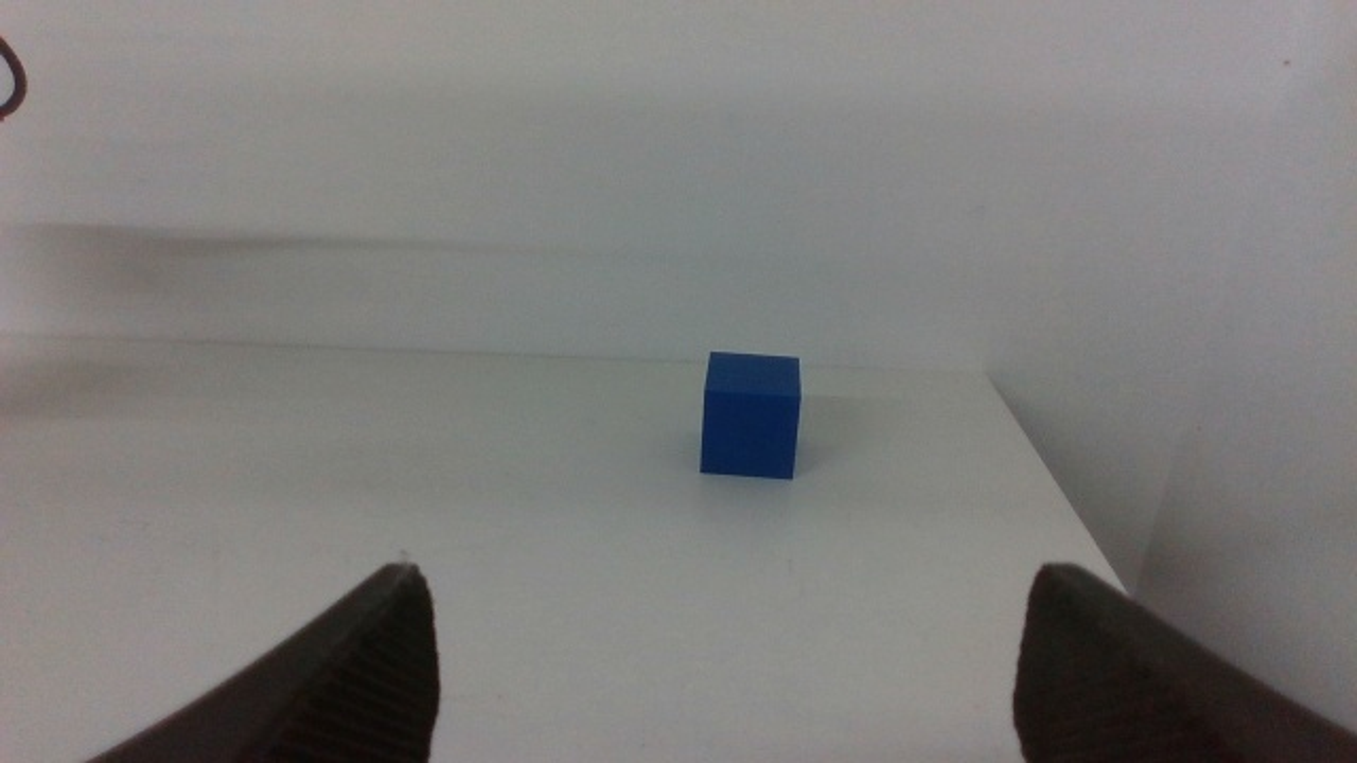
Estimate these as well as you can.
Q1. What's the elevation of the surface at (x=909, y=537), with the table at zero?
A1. About 0.0 cm

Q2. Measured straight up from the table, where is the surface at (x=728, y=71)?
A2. About 19.2 cm

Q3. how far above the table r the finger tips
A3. About 18.3 cm

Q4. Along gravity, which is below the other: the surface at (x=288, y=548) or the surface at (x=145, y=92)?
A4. The surface at (x=288, y=548)

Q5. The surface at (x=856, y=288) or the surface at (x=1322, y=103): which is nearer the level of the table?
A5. The surface at (x=856, y=288)

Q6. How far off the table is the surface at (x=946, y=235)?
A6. About 9.6 cm

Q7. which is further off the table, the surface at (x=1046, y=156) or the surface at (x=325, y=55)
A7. The surface at (x=325, y=55)

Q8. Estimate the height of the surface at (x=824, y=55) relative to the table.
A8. About 20.3 cm

